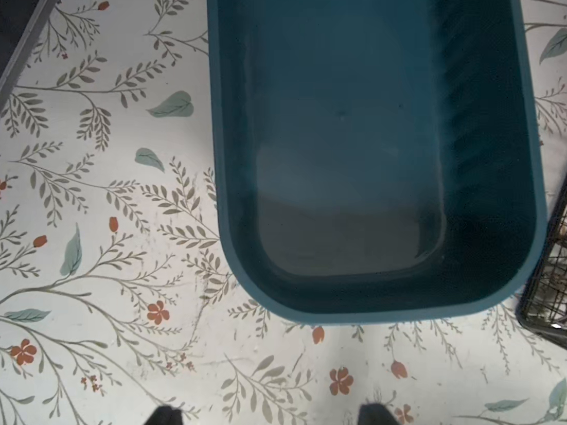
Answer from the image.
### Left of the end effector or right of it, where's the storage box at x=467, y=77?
right

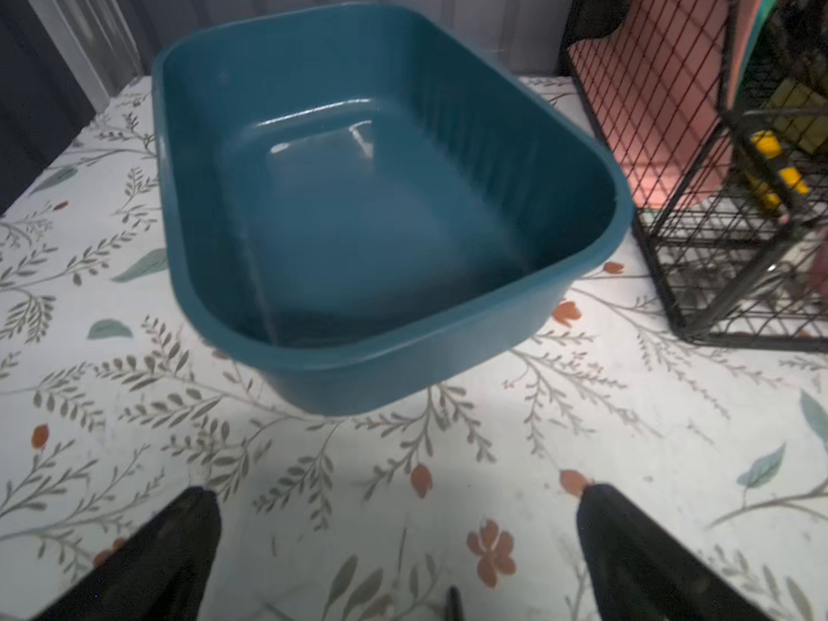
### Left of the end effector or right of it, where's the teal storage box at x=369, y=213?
left

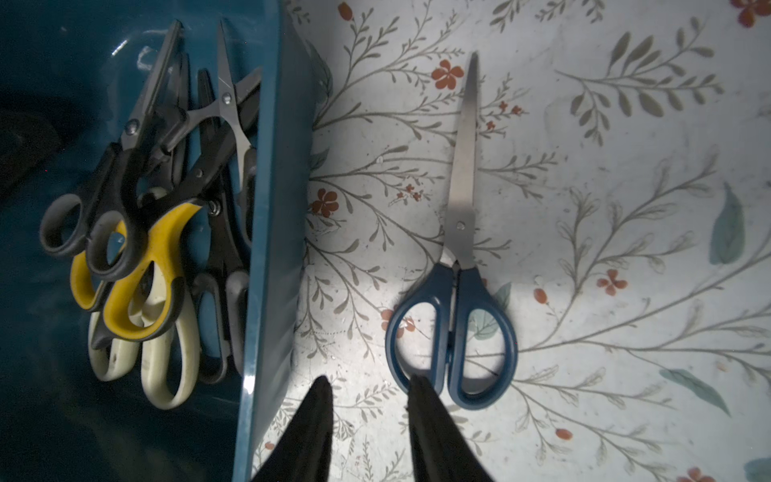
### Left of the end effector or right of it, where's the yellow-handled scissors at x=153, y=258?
left

